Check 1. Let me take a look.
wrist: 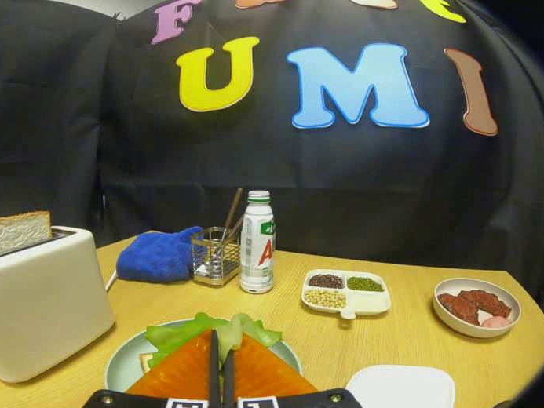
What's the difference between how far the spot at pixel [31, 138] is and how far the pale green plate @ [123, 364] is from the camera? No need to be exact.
The spot at pixel [31, 138] is 17 inches farther back.
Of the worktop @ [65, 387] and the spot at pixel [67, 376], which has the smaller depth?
The worktop @ [65, 387] is the nearer one.
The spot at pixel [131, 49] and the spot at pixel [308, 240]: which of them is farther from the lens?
Looks like the spot at pixel [131, 49].
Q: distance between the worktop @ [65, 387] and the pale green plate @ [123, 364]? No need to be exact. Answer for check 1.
Roughly 3 inches.
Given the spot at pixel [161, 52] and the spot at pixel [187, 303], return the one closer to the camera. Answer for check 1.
The spot at pixel [187, 303] is closest.
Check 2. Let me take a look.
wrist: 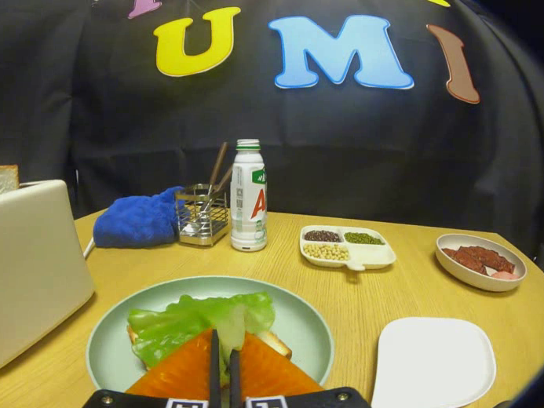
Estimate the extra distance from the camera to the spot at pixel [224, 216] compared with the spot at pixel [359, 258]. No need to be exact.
It's 5 inches farther away.
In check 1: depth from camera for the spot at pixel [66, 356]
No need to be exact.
Maybe 7 inches.
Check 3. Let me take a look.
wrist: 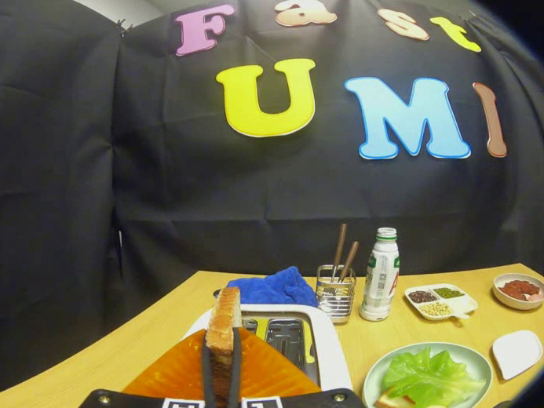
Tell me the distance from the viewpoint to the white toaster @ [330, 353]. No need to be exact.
It's roughly 6 inches from the lens.
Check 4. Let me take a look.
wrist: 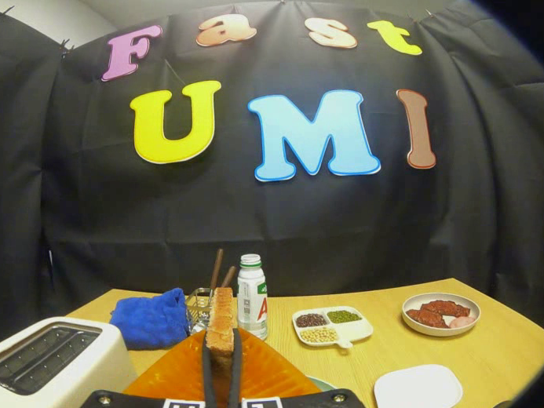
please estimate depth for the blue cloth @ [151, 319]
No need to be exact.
I'd estimate 16 inches.
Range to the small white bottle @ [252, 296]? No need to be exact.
I'd say 17 inches.
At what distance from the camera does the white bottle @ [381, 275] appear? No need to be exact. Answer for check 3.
It's 17 inches away.
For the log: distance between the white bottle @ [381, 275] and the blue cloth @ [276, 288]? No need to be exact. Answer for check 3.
My estimate is 8 inches.
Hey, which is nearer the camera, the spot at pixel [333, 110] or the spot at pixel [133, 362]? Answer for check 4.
Closer: the spot at pixel [133, 362]
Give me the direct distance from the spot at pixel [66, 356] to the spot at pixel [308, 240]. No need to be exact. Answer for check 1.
About 25 inches apart.
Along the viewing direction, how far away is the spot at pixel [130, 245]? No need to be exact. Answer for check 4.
Its depth is about 29 inches.
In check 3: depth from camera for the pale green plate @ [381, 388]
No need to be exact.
About 9 inches.
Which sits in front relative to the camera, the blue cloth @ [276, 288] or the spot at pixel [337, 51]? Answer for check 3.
The blue cloth @ [276, 288] is closer to the camera.
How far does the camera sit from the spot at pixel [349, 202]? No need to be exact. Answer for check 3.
28 inches.
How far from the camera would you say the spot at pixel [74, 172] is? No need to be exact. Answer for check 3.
26 inches from the camera.
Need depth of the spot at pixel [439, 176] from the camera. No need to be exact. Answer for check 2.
Somewhere near 23 inches.
